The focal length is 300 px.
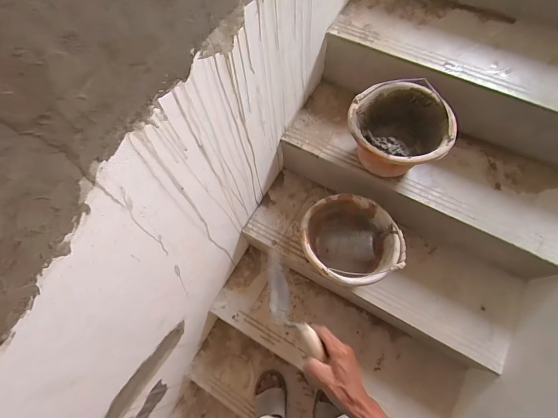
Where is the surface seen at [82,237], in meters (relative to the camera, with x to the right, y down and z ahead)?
(-0.279, 0.040, 0.431)

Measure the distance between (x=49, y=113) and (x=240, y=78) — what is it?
357 mm

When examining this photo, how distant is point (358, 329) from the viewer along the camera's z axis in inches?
41.50

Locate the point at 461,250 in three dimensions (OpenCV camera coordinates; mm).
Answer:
(535, 121, 890)

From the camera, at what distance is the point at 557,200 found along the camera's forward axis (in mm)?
746

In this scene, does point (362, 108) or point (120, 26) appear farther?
point (362, 108)

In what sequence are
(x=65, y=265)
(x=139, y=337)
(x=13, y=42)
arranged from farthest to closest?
(x=139, y=337)
(x=65, y=265)
(x=13, y=42)

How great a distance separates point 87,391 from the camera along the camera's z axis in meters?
0.611

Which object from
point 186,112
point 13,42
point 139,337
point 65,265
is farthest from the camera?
point 139,337

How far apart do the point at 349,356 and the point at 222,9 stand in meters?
0.579

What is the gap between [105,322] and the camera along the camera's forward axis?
22.70 inches

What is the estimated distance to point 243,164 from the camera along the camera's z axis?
789mm

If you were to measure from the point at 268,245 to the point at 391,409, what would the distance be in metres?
0.636

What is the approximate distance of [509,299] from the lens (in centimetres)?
84.3

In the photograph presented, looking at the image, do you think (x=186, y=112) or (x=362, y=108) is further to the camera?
(x=362, y=108)

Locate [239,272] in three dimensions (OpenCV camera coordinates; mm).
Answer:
(-145, 237, 1126)

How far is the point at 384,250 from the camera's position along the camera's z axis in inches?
32.99

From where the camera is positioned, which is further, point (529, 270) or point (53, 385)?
point (529, 270)

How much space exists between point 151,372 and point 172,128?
0.749 metres

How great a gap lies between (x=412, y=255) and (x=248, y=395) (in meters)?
0.771

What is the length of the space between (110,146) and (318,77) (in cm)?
73.3

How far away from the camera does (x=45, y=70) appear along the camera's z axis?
298mm

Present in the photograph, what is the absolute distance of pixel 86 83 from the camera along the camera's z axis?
1.105ft
